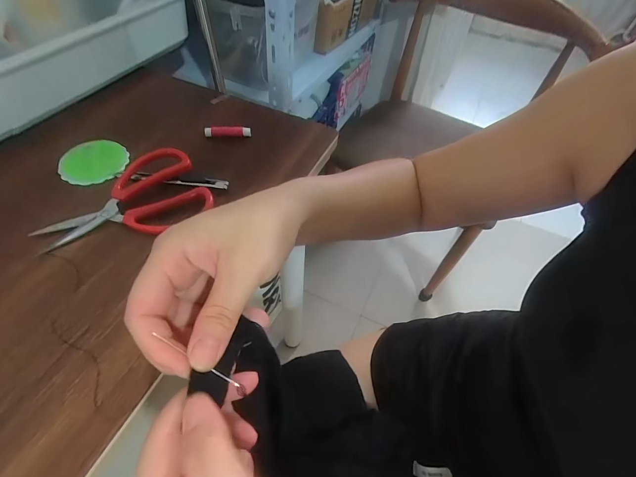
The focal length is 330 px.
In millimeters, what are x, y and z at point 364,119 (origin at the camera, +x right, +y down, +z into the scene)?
(144, -373, 1026)

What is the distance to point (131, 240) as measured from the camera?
1.052ft

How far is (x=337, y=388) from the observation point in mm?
387

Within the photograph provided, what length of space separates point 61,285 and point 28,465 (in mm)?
137

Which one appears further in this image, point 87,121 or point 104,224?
point 87,121

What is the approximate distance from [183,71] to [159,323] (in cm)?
69.2

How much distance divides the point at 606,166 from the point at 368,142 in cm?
91.0

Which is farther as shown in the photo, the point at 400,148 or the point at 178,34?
the point at 400,148

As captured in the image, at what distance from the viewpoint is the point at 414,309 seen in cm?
108.5

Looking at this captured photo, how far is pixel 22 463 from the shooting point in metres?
0.208

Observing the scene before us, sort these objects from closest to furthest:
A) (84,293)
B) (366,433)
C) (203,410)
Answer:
1. (203,410)
2. (84,293)
3. (366,433)

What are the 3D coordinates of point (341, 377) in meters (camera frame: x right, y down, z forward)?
(0.028, 0.168, 0.396)

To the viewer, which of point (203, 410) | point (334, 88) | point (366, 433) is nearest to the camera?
point (203, 410)

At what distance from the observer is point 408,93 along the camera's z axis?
1.231 m

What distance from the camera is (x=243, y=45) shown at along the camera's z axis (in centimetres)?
58.0

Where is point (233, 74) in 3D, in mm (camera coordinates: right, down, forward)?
(-168, -323, 650)

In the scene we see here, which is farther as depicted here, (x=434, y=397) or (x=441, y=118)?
(x=441, y=118)

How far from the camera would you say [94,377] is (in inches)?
9.59

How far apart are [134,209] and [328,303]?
775 millimetres

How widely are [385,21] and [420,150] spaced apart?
44.5 cm

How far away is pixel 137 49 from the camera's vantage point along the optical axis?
1.604 feet

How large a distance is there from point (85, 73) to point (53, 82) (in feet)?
0.178

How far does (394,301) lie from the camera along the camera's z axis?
42.42 inches
